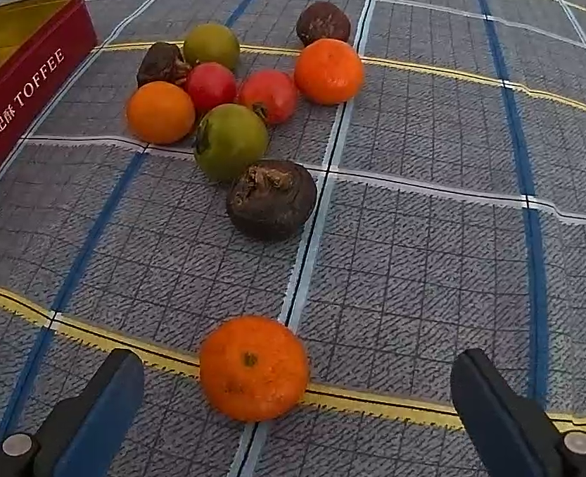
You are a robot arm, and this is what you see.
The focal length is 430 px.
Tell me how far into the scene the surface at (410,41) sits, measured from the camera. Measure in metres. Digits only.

0.286

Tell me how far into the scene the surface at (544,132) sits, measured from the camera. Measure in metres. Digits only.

0.229

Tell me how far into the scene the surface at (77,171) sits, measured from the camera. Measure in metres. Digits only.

0.223

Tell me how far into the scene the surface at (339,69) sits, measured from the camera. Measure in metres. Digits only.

0.223

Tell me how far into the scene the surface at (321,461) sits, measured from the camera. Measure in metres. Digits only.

0.138

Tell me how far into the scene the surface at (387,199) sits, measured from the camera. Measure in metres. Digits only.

0.203

